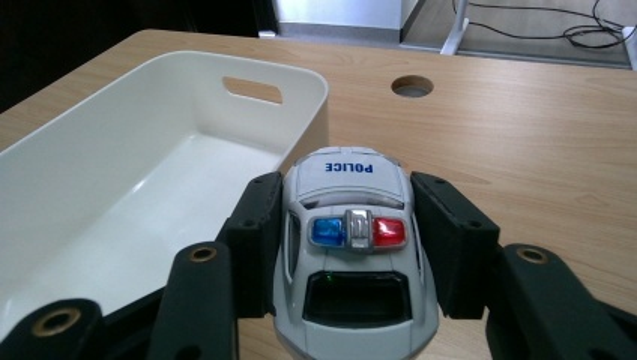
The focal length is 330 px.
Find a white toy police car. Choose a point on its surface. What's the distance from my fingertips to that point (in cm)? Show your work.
Where the fingertips would meet: at (343, 198), depth ≈ 11.2 cm
White toy police car: at (356, 303), depth ≈ 7.6 cm
Ahead = object depth - fingertip depth = 7.6 - 11.2 = -3.6 cm
Right of the fingertips ≈ 0.0 cm
Down from the fingertips ≈ 2.3 cm
Straight-line distance = sqrt(ahead^2 + right^2 + down^2) = sqrt((-3.6)^2 + 0.0^2 + 2.3^2) = 4.3 cm
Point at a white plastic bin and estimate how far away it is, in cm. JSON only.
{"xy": [125, 179], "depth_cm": 32.1}
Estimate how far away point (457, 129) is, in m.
0.333
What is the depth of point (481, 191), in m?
0.278
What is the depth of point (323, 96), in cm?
23.5
